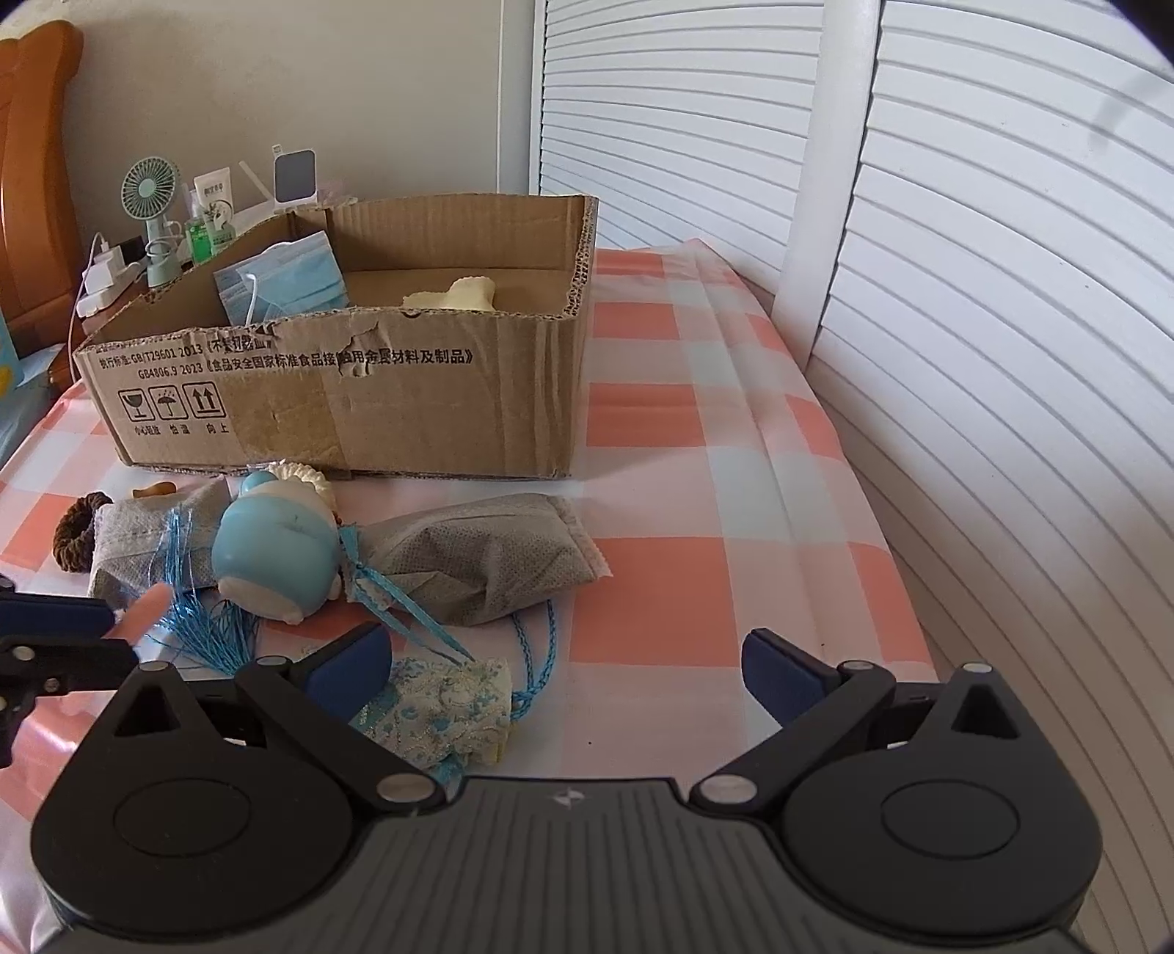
Input: From the camera's view, compared with the small fan, is the grey pouch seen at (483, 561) right or left?
Output: Right.
Input: Which way, up or down in the image, would the grey pouch have to slide to end up at the small fan?
Output: Up.
Input: With respect to the small fan, where is the grey pouch in depth from the camera: closer or farther?
Output: Closer.
